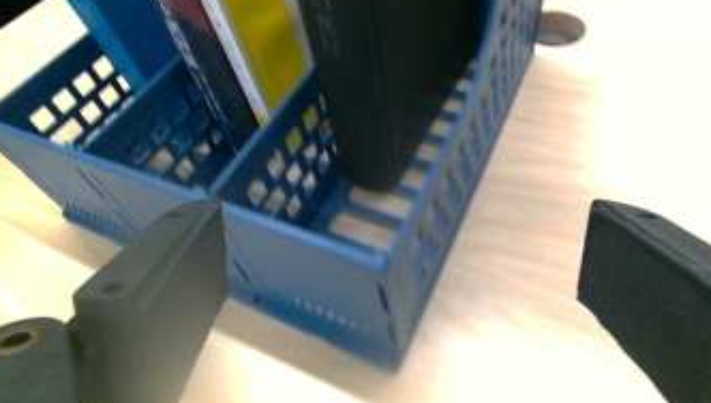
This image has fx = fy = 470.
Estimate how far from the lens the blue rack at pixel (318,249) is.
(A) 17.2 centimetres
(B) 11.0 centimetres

A

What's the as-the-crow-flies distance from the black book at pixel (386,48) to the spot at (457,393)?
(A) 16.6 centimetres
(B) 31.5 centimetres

A

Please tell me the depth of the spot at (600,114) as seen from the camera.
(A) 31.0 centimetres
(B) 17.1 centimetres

A

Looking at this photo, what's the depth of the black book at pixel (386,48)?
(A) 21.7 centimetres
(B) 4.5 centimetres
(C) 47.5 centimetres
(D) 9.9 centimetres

A

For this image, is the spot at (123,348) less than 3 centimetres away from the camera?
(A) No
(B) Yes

A

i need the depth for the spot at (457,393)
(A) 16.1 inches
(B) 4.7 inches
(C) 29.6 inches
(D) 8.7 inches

D

